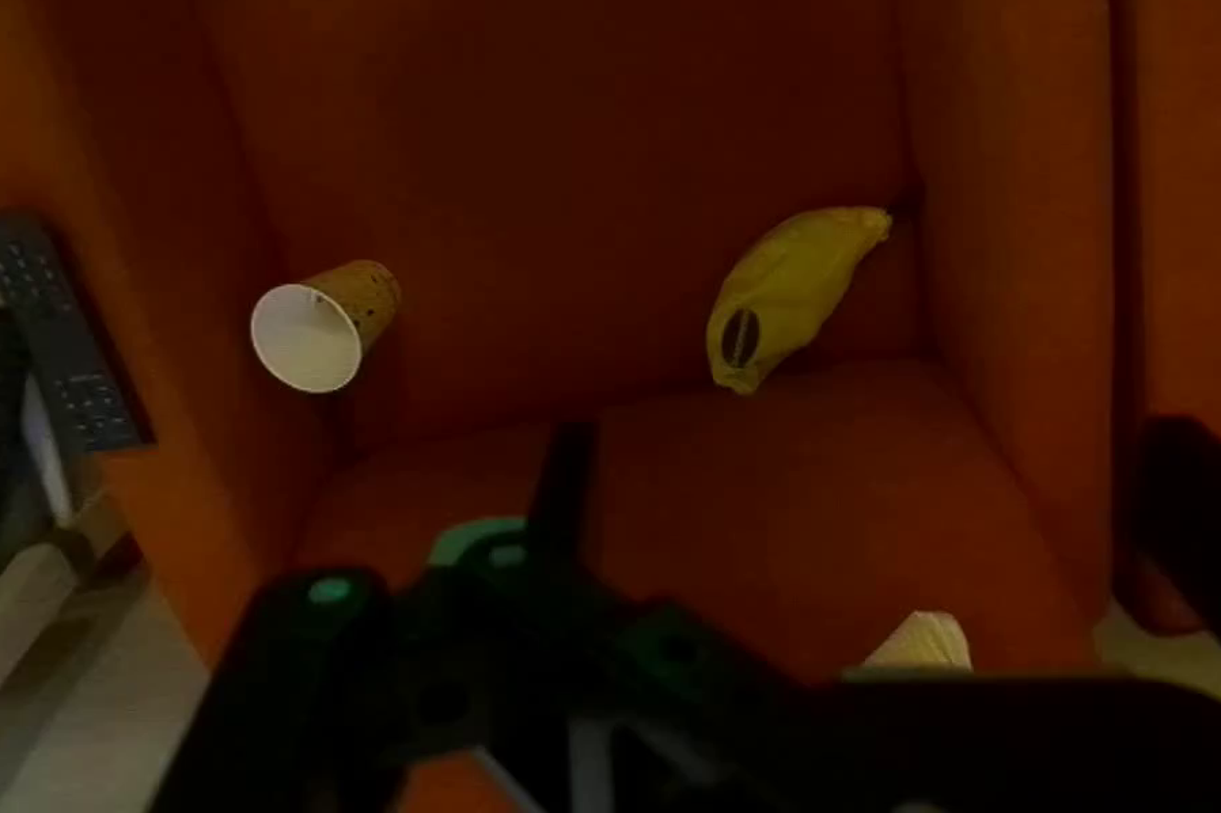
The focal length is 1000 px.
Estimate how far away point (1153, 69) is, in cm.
62.3
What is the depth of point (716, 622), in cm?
66.6
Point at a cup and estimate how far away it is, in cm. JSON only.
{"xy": [321, 319], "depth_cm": 77.7}
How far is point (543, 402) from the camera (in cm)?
91.0
